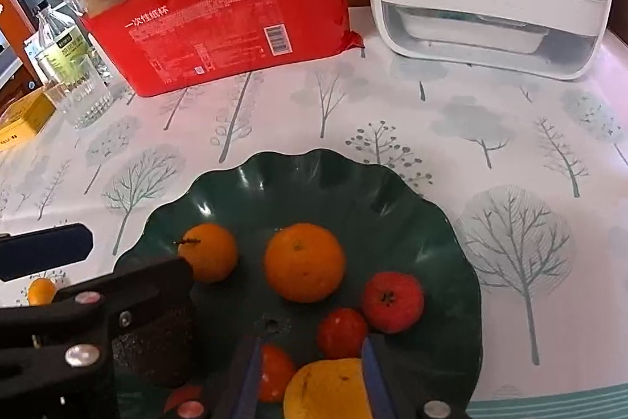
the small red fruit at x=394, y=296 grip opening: 3 centimeters.
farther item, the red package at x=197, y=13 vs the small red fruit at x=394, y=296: The red package.
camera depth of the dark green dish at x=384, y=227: 21 centimeters.
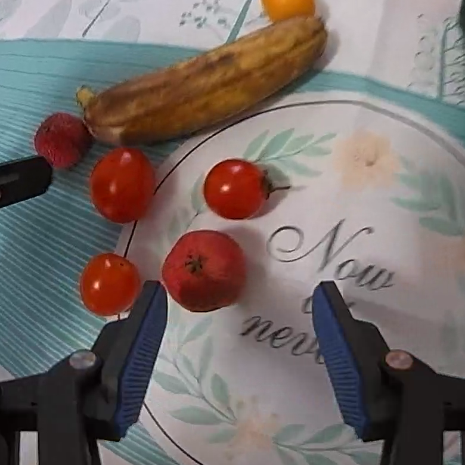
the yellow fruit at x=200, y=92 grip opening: 3 centimeters.
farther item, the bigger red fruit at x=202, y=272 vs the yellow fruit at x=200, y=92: The yellow fruit.
